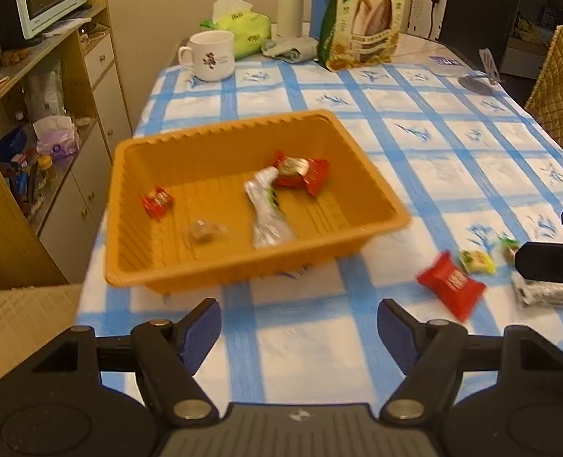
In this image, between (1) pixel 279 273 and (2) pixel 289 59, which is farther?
(2) pixel 289 59

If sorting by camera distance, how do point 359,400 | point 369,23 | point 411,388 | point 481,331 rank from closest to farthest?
point 411,388, point 359,400, point 481,331, point 369,23

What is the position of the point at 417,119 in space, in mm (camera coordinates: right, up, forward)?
(235, 189, 578)

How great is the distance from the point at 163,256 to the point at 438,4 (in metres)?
1.199

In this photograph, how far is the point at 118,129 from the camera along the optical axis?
1399 mm

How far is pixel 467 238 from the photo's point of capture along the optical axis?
395 millimetres

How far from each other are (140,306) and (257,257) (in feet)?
0.441

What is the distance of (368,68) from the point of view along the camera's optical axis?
72.0cm

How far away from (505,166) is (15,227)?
3.456 ft

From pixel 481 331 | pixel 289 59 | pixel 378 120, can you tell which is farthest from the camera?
pixel 289 59

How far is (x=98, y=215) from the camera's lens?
119.7 centimetres

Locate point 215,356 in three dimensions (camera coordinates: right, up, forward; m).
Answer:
(-0.058, -0.111, 0.300)

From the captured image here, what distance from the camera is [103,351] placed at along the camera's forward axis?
8.5 cm

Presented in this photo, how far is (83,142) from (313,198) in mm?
978

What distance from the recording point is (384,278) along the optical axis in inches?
14.03

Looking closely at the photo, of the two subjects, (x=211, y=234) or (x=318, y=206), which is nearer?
(x=211, y=234)

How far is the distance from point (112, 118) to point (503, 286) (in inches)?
57.26

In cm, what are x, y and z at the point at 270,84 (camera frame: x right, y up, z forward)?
(-2.3, 26.9, 64.1)

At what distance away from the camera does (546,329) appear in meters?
0.306

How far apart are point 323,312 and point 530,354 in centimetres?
26.4

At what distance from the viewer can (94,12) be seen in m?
1.025

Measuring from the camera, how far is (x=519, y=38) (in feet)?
8.173

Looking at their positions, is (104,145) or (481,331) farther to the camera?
(104,145)
